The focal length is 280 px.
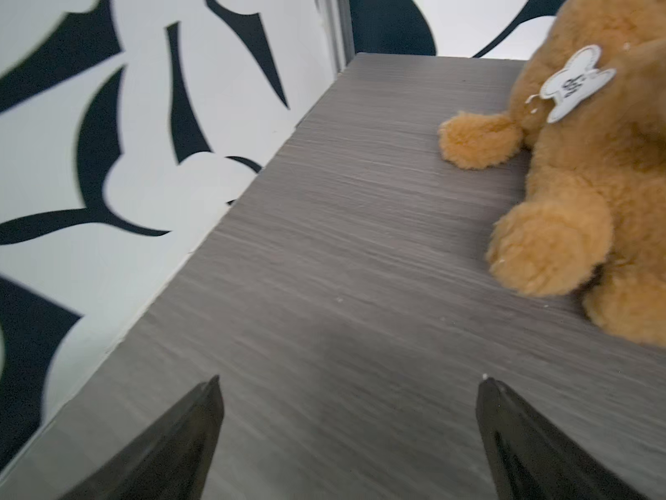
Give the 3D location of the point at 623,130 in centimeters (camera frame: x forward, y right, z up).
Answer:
(13.7, 15.0, 5.8)

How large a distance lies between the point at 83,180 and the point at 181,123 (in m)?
0.096

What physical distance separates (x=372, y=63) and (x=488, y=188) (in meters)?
0.306

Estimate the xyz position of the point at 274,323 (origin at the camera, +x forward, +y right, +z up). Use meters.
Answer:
(0.204, -0.041, -0.050)

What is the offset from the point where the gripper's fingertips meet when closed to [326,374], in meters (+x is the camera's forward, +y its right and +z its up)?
(0.080, -0.007, -0.025)

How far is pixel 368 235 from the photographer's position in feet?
0.765

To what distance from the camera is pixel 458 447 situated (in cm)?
14.4

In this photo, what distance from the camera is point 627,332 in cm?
14.0

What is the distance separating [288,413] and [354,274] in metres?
0.097

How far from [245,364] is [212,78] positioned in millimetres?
271

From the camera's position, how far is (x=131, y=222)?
262mm

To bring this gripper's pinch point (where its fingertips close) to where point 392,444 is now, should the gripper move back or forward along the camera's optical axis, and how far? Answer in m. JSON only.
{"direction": "forward", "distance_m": 0.053}

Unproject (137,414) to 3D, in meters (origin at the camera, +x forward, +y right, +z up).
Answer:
(0.191, -0.129, -0.101)

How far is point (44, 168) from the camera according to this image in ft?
0.673

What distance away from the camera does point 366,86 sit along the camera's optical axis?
0.395m

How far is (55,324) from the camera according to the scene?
0.233 metres

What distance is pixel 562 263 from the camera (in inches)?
5.19

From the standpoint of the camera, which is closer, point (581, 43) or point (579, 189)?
point (579, 189)

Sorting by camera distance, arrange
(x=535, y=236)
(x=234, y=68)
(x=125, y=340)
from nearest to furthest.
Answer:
1. (x=535, y=236)
2. (x=125, y=340)
3. (x=234, y=68)

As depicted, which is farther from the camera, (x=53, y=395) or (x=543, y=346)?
(x=53, y=395)

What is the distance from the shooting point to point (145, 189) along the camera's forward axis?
26.5 centimetres

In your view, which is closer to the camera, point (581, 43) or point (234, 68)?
point (581, 43)

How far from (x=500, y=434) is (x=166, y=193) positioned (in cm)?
31.0

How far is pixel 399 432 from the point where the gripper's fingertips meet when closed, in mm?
79

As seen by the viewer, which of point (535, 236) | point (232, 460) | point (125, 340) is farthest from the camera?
point (125, 340)

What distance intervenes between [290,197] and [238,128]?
117 millimetres

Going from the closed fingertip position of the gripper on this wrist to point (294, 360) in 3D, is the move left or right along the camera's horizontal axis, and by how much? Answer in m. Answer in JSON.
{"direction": "left", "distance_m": 0.028}
